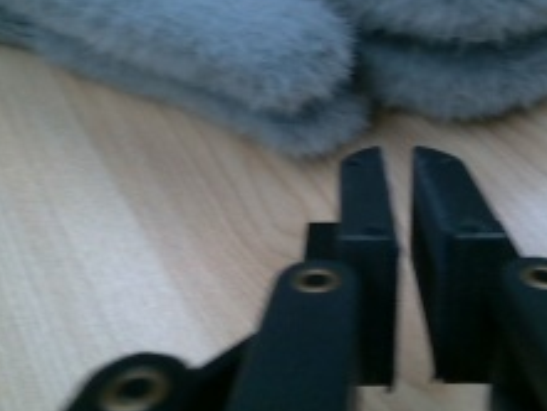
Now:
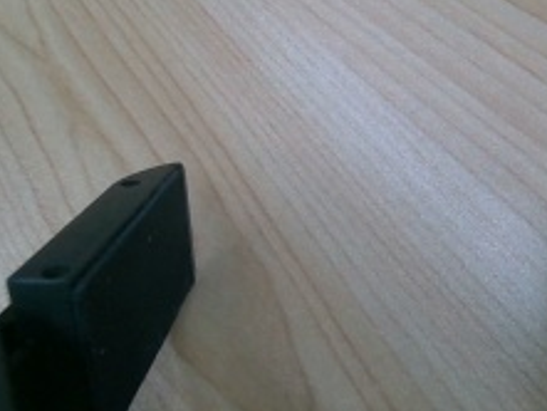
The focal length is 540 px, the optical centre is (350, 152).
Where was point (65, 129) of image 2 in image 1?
[242, 162]
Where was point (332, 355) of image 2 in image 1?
hidden
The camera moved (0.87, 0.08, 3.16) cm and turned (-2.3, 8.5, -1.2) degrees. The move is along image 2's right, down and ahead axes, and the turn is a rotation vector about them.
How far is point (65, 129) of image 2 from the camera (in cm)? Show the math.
In image 1: (242, 162)
Lens distortion: small
Without the rotation = (242, 162) rotated by (2.3, -8.5, 1.2) degrees = (155, 137)
Shift in x = 155 - 65 = 90 px
Pixels from centre = 155 - 350 = -195 px
Depth = (focal length · move right - pixels from centre · move ahead) / shift = (540 · 0.87 - (-195) · 3.16) / 90 = (469.8 - (-616.2)) / 90 = 1086 / 90 = 12.1 cm
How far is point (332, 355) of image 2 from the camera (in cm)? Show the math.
In image 1: hidden, so can't triangulate
Depth ≈ 9.5 cm
